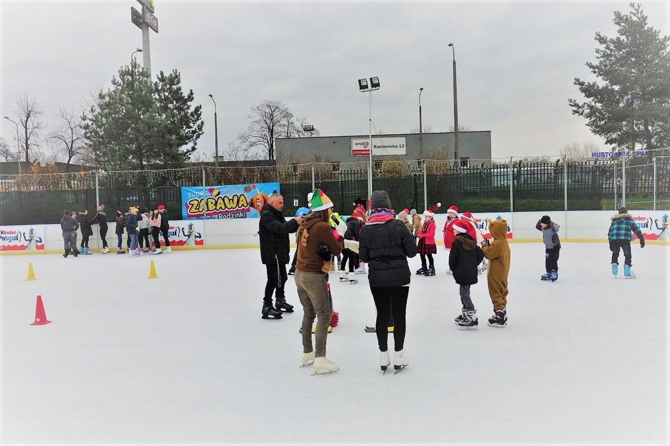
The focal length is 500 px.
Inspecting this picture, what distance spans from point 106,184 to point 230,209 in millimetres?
5431

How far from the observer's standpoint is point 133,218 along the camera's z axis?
17.7 meters

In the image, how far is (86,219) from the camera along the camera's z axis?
18.6m

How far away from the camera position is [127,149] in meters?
25.2

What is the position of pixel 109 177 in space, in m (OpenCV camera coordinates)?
(-9.44, -1.92, 20.78)

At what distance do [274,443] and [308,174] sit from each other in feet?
54.9

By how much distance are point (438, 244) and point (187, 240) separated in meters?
9.58

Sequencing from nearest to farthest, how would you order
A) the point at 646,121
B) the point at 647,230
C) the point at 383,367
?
the point at 383,367
the point at 647,230
the point at 646,121

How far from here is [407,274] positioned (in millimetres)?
4641

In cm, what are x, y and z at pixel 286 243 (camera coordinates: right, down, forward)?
(-68, 29, 695)

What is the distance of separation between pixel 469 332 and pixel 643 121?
91.6 feet

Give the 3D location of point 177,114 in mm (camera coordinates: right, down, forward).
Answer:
(-8771, -6066, 27672)

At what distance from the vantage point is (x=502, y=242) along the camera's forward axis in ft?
21.1

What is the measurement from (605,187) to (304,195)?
10951mm

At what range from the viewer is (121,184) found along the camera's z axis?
20781mm

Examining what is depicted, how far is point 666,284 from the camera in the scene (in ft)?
29.0

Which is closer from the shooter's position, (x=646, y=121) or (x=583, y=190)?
(x=583, y=190)

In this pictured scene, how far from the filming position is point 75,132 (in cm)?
4584

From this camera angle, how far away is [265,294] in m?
7.03

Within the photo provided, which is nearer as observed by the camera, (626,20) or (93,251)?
(93,251)

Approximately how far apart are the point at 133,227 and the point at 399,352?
1524 cm

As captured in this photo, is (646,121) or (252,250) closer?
(252,250)

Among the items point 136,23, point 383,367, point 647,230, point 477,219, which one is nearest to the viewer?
point 383,367
